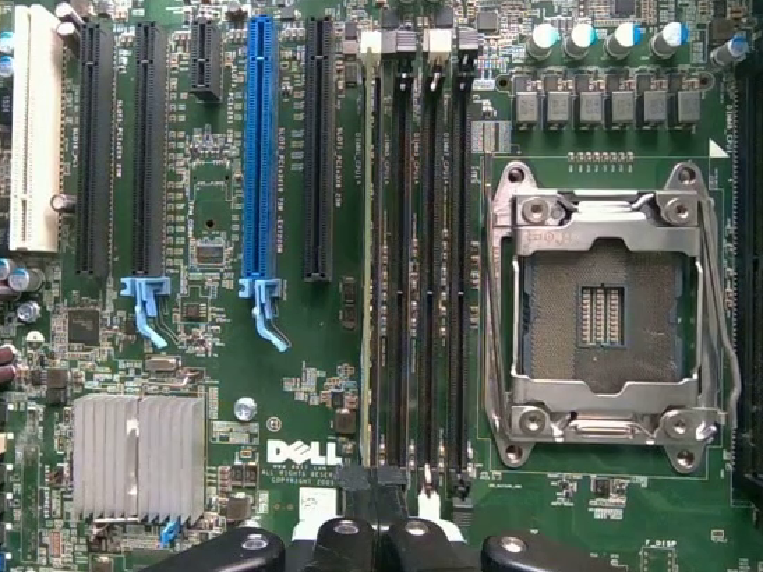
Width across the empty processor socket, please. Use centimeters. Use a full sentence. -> To fit around the empty processor socket, the fingers should spread 5 centimeters.
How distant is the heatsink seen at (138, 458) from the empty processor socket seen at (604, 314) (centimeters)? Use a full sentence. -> Going straight from the empty processor socket to the heatsink covers 17 centimeters.
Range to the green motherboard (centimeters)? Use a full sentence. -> Seen from the camera, the green motherboard lies at a depth of 20 centimeters.
